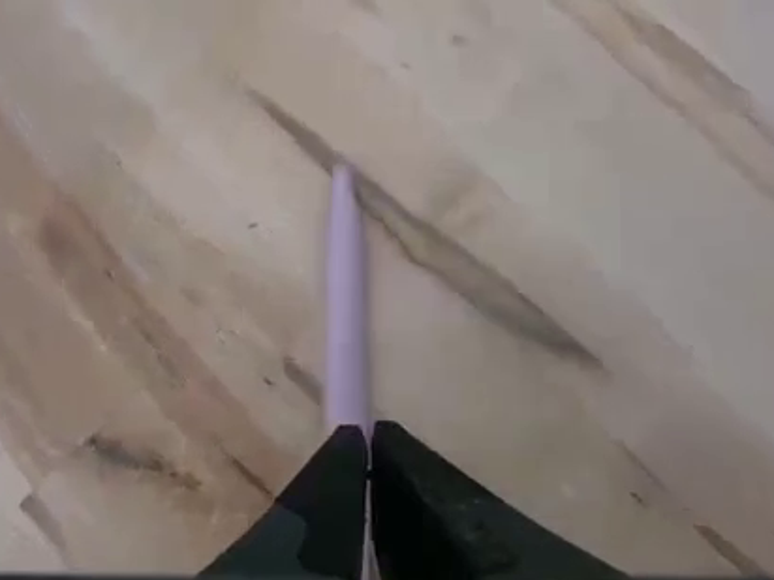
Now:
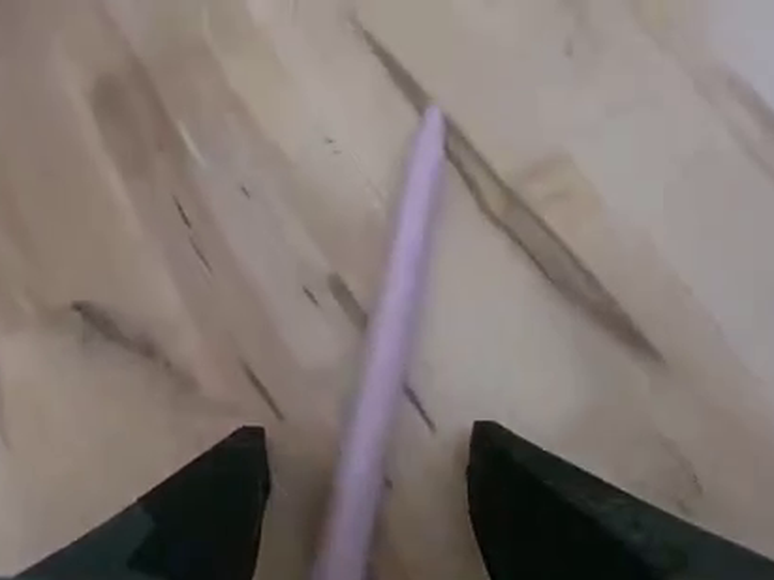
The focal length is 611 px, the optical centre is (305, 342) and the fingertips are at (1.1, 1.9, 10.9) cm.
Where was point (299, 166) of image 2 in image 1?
[230, 256]
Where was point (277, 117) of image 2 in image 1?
[200, 214]
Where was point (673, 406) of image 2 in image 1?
[623, 410]
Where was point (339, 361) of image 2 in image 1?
[306, 433]
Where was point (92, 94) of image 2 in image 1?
[41, 240]
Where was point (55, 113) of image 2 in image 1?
[17, 268]
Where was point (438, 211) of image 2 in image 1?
[365, 267]
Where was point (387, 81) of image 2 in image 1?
[291, 145]
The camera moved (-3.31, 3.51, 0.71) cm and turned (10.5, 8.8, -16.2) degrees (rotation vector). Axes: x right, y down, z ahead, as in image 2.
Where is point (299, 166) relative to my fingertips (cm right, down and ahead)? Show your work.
In image 1: (230, 256)
Lens distortion: small
Without the rotation = (230, 256) rotated by (-10.5, -8.8, 16.2) degrees = (147, 335)
Parallax in y = 335 − 166 = 169 px
Pixels from centre = 335 − 342 = -7 px
Depth = (focal length × move down − pixels from centre × move ahead) / parallax = (611 × 3.51 − (-7) × 0.71) / 169 = (2144.61 − (-4.97)) / 169 = 2149.58 / 169 = 12.7 cm
Right of the camera = (x − centre x) × depth / focal length = (299 − 305) × 12.7 / 611 = -0.1 cm
Down from the camera = (y − centre y) × depth / focal length = (166 − 342) × 12.7 / 611 = -3.7 cm
Offset = (right, down, depth) − fingertips = (-0.1, -3.7, 12.7) − (1.1, 1.9, 10.9) = (-1.2, -5.6, 1.8) cm
Would closing now pinch that exact spot? no
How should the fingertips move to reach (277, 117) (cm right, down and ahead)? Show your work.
In image 1: (200, 214)
Lens distortion: small
Without the rotation = (200, 214) rotated by (-10.5, -8.8, 16.2) degrees = (130, 287)
Parallax in y = 287 − 117 = 170 px
Pixels from centre = 287 − 342 = -55 px
Depth = (focal length × move down − pixels from centre × move ahead) / parallax = (611 × 3.51 − (-55) × 0.71) / 170 = (2144.61 − (-39.05)) / 170 = 2183.66 / 170 = 12.8 cm
Right of the camera = (x − centre x) × depth / focal length = (277 − 305) × 12.8 / 611 = -0.6 cm
Down from the camera = (y − centre y) × depth / focal length = (117 − 342) × 12.8 / 611 = -4.7 cm
Offset = (right, down, depth) − fingertips = (-0.6, -4.7, 12.8) − (1.1, 1.9, 10.9) = (-1.7, -6.6, 1.9) cm
Would closing now pinch that exact spot? no
